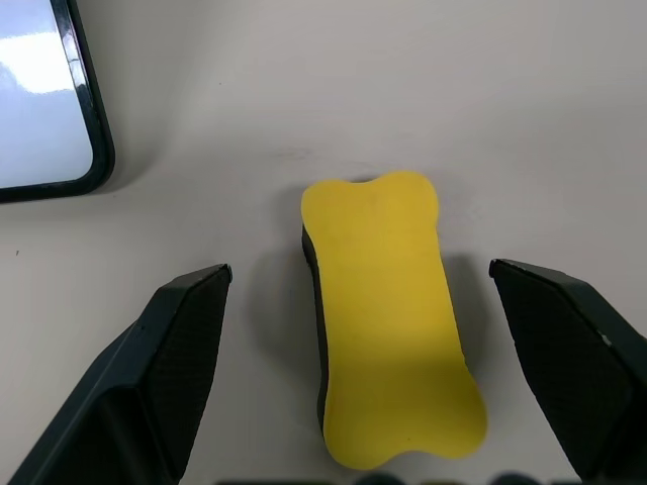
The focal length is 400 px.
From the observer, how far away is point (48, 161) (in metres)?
0.109

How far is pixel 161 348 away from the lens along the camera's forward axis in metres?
0.064

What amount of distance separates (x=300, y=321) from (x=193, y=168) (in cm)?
5.8

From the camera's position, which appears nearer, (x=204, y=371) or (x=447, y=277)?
(x=204, y=371)

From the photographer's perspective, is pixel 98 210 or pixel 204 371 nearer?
pixel 204 371

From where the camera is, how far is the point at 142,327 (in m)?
0.067

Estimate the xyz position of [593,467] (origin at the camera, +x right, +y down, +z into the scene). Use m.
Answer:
(0.046, 0.038, 0.066)

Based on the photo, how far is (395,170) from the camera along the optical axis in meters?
0.126

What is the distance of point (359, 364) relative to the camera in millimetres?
97

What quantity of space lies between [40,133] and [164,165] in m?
0.033

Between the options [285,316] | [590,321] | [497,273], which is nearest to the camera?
[590,321]

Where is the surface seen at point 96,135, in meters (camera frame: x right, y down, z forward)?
(-0.063, -0.030, 0.111)

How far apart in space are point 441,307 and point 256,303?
5.3cm

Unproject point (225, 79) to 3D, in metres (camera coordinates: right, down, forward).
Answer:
(-0.030, -0.052, 0.125)

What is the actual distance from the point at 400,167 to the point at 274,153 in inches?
1.59

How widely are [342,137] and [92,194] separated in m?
0.079

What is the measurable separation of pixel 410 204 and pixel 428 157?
0.026 meters

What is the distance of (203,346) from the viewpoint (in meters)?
0.082

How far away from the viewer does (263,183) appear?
0.125m

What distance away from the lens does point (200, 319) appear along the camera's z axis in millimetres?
81

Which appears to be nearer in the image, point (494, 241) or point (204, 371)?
point (204, 371)

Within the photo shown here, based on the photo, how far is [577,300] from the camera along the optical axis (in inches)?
2.81

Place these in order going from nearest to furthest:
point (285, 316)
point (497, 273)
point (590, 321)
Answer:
point (590, 321) < point (497, 273) < point (285, 316)
